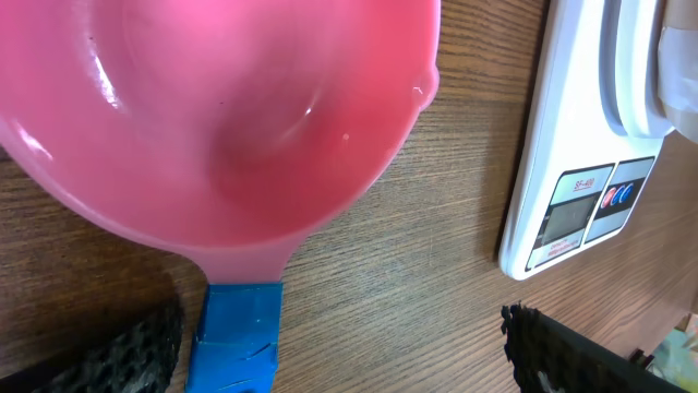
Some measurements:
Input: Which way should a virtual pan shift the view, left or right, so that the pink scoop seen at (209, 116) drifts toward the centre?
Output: Left
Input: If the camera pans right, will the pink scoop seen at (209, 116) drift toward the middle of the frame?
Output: No
